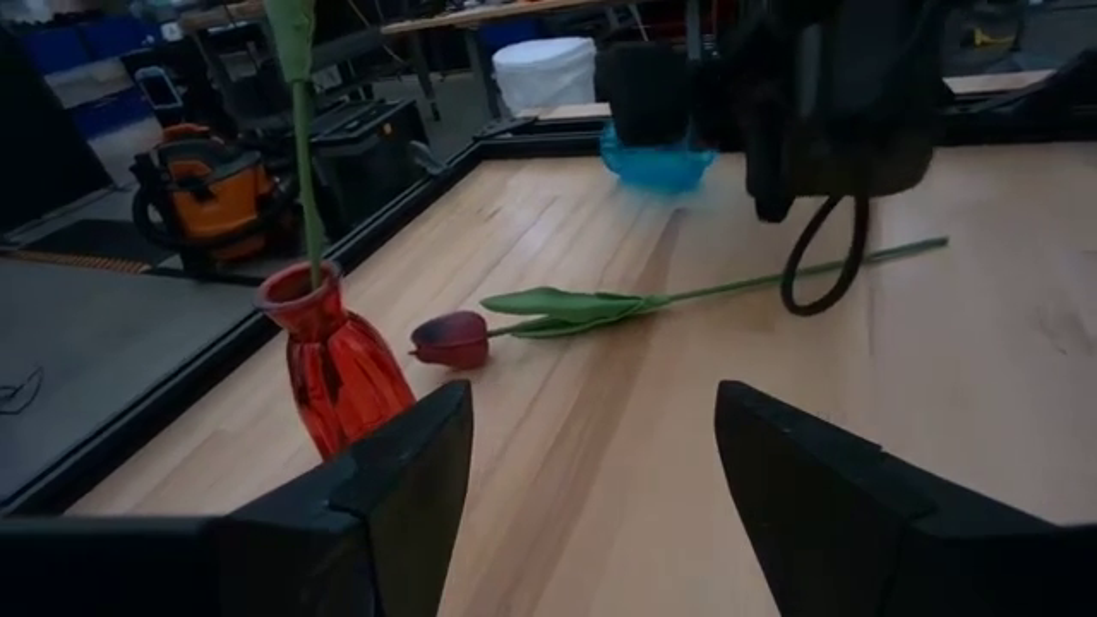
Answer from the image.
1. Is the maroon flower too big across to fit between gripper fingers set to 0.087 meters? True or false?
False.
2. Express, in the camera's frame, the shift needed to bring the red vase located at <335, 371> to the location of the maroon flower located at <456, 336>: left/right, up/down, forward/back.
0.039 meters right, 0.012 meters up, 0.079 meters forward.
